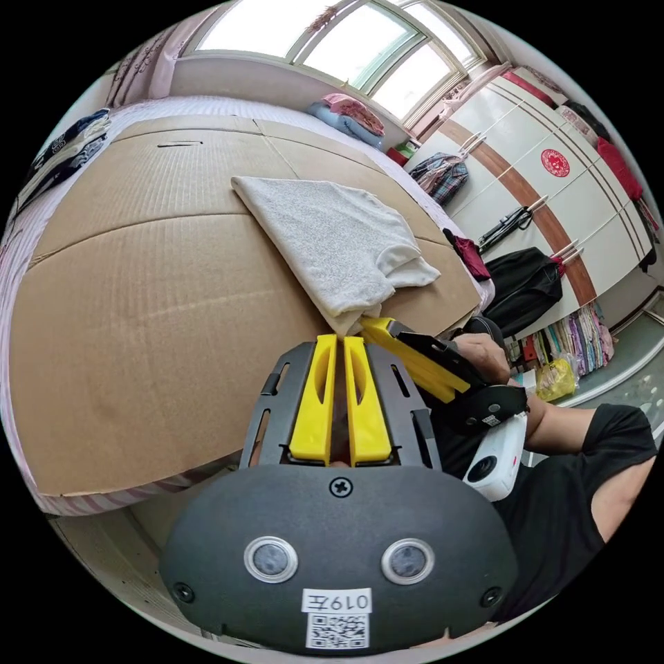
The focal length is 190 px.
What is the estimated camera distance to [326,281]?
0.286 meters

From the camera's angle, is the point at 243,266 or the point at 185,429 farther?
the point at 243,266

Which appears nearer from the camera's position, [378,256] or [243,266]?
[243,266]

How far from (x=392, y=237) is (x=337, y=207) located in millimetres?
174

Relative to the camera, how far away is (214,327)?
22.1 centimetres

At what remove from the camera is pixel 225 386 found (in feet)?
0.665

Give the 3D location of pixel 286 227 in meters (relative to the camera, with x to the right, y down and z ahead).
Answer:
(-0.085, -0.190, 0.303)

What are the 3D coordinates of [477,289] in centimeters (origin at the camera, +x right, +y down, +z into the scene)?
(89.8, -30.1, 102.0)

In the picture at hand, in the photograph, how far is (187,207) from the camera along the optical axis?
0.836 ft

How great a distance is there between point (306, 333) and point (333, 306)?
5.8cm

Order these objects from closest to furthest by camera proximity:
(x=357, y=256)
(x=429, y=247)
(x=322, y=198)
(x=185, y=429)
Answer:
(x=185, y=429) → (x=357, y=256) → (x=322, y=198) → (x=429, y=247)

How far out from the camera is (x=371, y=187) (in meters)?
0.765

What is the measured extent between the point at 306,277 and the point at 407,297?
0.307m

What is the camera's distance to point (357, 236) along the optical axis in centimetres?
41.3

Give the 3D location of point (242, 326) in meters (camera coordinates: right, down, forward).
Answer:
(-0.123, -0.015, 0.241)

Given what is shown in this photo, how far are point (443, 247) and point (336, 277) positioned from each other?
93.0 cm

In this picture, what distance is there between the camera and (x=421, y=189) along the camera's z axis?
5.627 feet

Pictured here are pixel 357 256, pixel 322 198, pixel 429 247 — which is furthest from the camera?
pixel 429 247

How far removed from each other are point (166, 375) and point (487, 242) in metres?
3.351

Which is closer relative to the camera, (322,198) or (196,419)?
(196,419)

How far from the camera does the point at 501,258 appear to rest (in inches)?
75.77

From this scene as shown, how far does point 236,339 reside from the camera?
0.757 feet

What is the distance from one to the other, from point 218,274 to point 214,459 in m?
0.245
